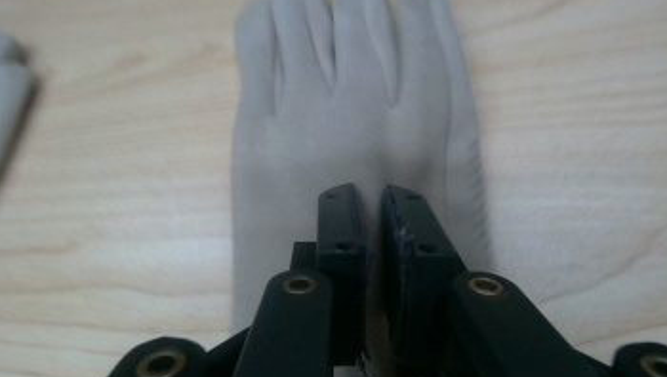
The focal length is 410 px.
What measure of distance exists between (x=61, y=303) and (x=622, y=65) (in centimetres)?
20.8

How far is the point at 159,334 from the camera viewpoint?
0.124 m

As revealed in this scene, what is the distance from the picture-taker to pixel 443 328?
7.8 centimetres

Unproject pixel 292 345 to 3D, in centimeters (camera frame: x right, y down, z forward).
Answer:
(-0.6, 2.3, 5.9)

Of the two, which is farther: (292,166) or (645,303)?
(292,166)

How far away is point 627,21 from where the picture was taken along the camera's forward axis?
155 mm

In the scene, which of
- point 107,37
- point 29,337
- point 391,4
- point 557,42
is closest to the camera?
point 29,337

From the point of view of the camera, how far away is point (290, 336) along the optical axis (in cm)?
6.1

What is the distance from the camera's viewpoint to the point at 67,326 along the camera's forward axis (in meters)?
0.131

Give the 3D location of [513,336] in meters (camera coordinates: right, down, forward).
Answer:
(0.027, 0.022, 0.061)

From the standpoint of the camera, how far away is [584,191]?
0.123 meters

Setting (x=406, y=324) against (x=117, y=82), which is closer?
(x=406, y=324)

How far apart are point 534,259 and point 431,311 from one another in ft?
0.175

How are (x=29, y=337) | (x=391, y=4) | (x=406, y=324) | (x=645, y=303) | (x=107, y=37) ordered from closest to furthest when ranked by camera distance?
(x=406, y=324) → (x=645, y=303) → (x=29, y=337) → (x=391, y=4) → (x=107, y=37)

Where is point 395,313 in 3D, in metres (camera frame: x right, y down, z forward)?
(0.013, 0.026, 0.084)

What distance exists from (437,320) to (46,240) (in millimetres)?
144

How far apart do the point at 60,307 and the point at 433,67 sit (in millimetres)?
154

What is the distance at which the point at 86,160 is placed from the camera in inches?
6.53

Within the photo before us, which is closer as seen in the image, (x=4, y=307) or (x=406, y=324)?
(x=406, y=324)

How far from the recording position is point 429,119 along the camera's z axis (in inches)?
5.35

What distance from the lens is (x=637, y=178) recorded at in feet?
0.404

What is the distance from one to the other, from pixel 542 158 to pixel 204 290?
114mm

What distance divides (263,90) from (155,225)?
0.067 metres
